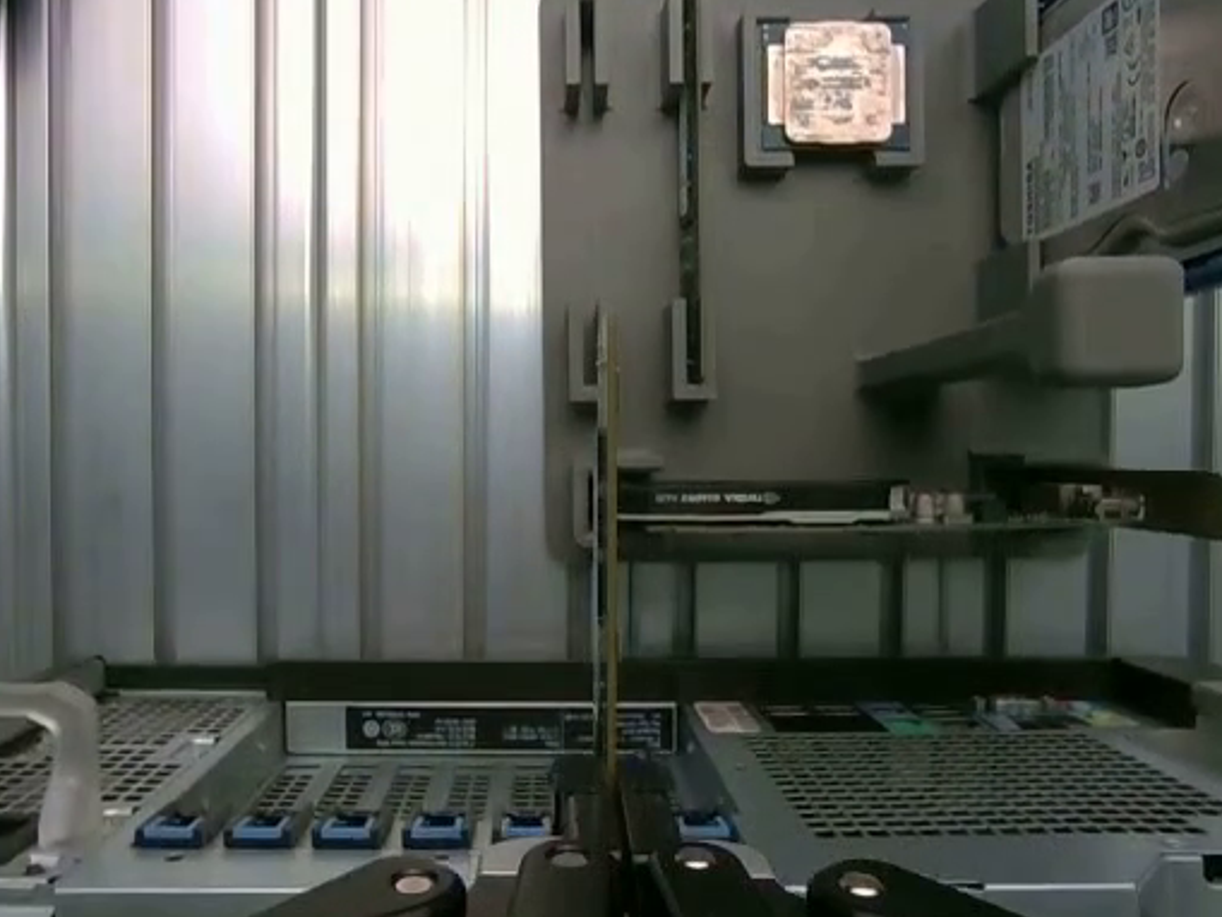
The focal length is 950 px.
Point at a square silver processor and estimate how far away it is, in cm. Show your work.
Pixel: (841, 63)
Opposite edges: (842, 22), (842, 145)
Size in the image = 145 - 22 = 123 px
True size: about 4.4 cm
Distance from the camera = focal length * true size / size in the image = 950 * 4.4 / 123 = 34.0 cm
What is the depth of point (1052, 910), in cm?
19.0
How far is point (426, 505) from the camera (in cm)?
35.7
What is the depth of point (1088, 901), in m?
0.190
